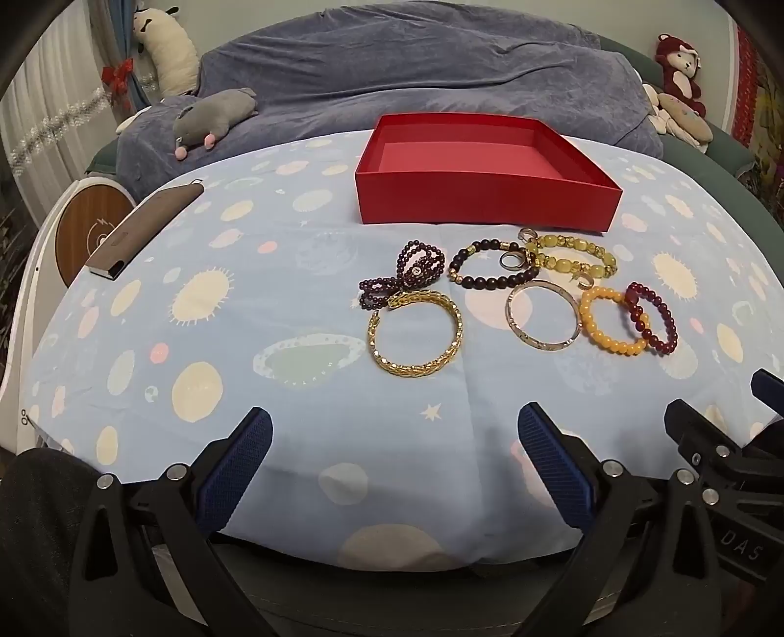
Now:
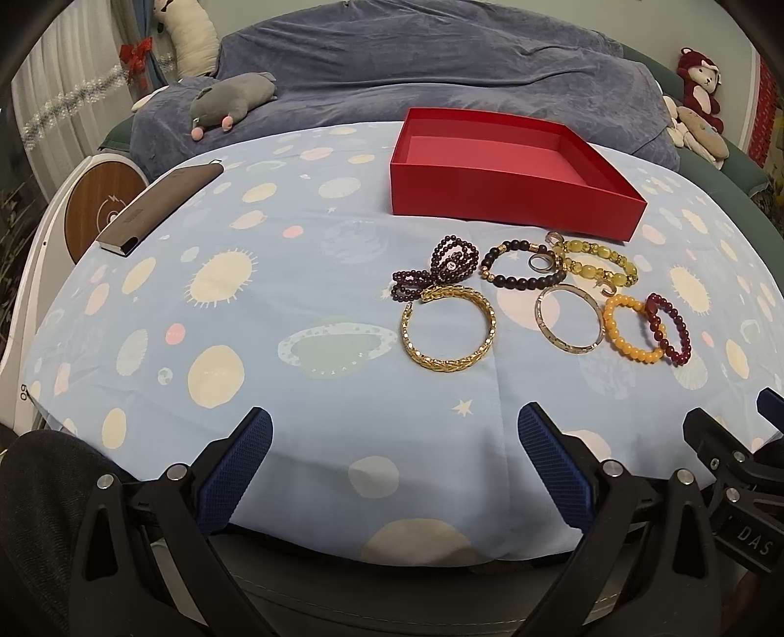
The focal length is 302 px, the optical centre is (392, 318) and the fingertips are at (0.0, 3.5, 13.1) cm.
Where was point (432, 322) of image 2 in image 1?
[400, 329]
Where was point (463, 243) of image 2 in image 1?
[427, 247]
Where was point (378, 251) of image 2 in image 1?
[348, 261]
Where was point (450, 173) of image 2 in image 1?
[419, 178]
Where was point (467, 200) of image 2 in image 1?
[437, 204]
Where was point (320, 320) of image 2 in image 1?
[293, 333]
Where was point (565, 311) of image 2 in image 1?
[537, 308]
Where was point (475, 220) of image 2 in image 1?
[445, 223]
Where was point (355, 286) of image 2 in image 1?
[326, 297]
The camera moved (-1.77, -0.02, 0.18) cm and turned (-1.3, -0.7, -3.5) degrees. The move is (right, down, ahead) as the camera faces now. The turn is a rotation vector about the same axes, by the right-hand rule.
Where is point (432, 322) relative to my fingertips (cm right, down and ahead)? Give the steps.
In image 1: (400, 329)
Lens distortion: small
Corrected for the turn = (400, 329) rotated by (1.3, 0.7, 3.5) degrees = (403, 323)
Shift in x = 403 - 432 = -29 px
Pixels from centre = 403 - 392 = 11 px
Depth = (focal length * move right - pixels from centre * move ahead) / shift = (302 * (-1.77) - 11 * 0.18) / (-29) = (-534.54 - 1.98) / (-29) = -536.52 / (-29) = 18.5 cm
Right of the camera = (x - centre x) * depth / focal length = (432 - 392) * 18.5 / 302 = 2.5 cm
Down from the camera = (y - centre y) * depth / focal length = (322 - 318) * 18.5 / 302 = 0.2 cm
Offset = (right, down, depth) - fingertips = (2.5, 0.2, 18.5) - (0.0, 3.5, 13.1) = (2.5, -3.3, 5.4) cm
Between the fingers? no
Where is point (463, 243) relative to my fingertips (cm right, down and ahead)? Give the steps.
In image 1: (427, 247)
Lens distortion: small
Corrected for the turn = (427, 247) rotated by (1.3, 0.7, 3.5) degrees = (435, 242)
Shift in x = 435 - 463 = -28 px
Pixels from centre = 435 - 392 = 43 px
Depth = (focal length * move right - pixels from centre * move ahead) / shift = (302 * (-1.77) - 43 * 0.18) / (-28) = (-534.54 - 7.74) / (-28) = -542.28 / (-28) = 19.4 cm
Right of the camera ≈ 4.7 cm
Down from the camera ≈ -5.0 cm
Offset = (right, down, depth) - fingertips = (4.7, -5.0, 19.4) - (0.0, 3.5, 13.1) = (4.7, -8.5, 6.3) cm
Between the fingers? no
